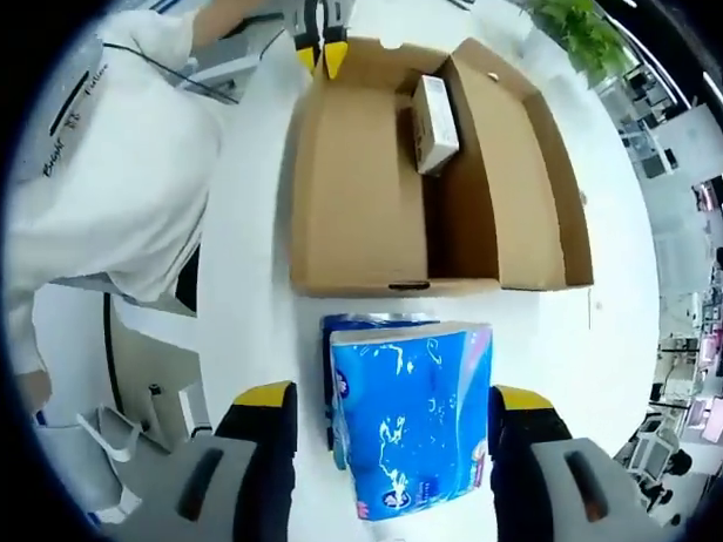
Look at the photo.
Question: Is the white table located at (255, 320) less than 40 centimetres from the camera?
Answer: yes

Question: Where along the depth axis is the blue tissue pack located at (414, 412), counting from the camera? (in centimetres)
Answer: 11.4 centimetres

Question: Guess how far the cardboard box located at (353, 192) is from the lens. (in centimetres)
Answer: 25.6 centimetres

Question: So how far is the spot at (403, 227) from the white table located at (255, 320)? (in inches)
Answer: 7.2 inches

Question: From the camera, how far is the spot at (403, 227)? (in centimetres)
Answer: 25.7 centimetres

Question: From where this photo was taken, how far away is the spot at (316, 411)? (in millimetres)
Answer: 223 millimetres

